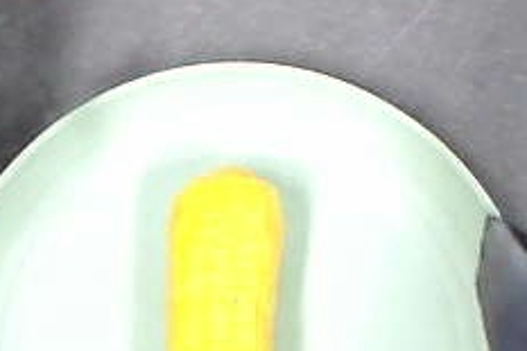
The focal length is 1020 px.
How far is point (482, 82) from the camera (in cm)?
39.6
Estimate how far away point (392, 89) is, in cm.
39.8
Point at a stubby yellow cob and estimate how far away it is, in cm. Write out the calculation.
Pixel: (225, 236)
Endpoints: (170, 344), (269, 346)
Size in pixels = sqrt((269 - 170)^2 + (346 - 344)^2) = 99 px
Actual size ≈ 3.1 cm
Distance from the camera = focal length * actual size / size in pixels = 1020 * 3.1 / 99 = 31.9 cm
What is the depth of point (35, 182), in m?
0.37
